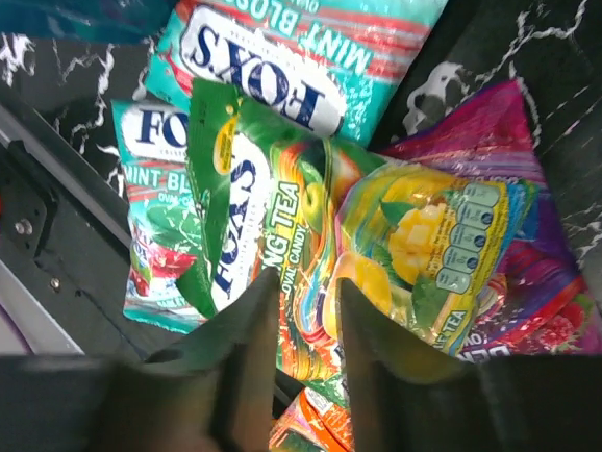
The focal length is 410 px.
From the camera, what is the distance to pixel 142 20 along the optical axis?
210mm

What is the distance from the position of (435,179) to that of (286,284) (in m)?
0.08

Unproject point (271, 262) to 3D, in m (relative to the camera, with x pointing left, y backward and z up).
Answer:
(0.014, -0.196, -0.018)

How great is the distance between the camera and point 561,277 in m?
0.16

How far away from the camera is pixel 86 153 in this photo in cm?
31.1

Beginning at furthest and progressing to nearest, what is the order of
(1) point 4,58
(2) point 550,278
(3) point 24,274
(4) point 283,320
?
1. (3) point 24,274
2. (1) point 4,58
3. (4) point 283,320
4. (2) point 550,278

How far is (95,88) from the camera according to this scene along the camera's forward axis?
0.950 ft

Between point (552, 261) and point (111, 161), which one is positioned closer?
point (552, 261)

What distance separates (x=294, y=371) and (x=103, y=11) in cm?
19.3

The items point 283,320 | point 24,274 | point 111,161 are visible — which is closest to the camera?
point 283,320

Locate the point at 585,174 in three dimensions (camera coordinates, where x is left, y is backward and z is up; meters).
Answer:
(-0.123, -0.172, 0.022)

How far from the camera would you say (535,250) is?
159 mm

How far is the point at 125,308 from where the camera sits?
297 millimetres

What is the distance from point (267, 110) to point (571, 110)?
132 mm

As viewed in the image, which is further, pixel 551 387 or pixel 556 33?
pixel 556 33

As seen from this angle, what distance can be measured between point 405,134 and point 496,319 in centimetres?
9.6

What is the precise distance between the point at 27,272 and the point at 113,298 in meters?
0.11

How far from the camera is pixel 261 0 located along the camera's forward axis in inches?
7.09

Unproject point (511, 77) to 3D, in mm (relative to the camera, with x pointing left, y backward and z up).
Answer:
(-92, -176, 65)

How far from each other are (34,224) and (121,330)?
0.386 ft

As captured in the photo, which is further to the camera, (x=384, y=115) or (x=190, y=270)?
(x=190, y=270)

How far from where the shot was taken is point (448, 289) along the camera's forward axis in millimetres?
152

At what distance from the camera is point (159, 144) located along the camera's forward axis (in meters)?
0.24
